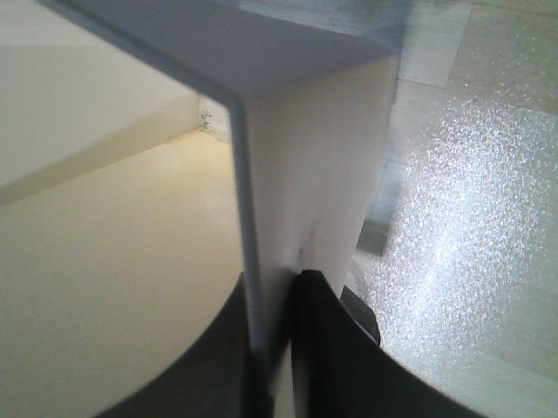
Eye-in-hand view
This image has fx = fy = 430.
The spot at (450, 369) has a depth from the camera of 73 centimetres.
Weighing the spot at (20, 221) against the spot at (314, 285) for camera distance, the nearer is the spot at (314, 285).
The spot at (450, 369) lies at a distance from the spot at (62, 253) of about 65 centimetres.
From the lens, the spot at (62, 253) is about 32 centimetres away.
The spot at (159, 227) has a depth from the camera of 35 centimetres.
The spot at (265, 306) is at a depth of 9 centimetres.
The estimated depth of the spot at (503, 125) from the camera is 66 centimetres.
